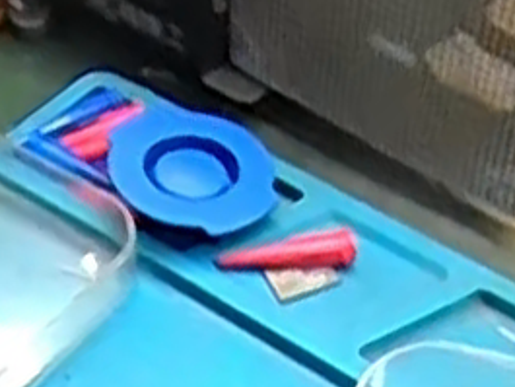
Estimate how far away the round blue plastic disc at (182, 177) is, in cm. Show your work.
Edge pixels: (109, 146), (279, 196)
Actual size ≈ 3.7 cm
Size in the image = √((279 − 109)² + (196 − 146)²) = 177 px
Focal length ≈ 1320 px
Depth = focal length × actual size / size in the image = 1320 × 3.7 / 177 = 27.6 cm
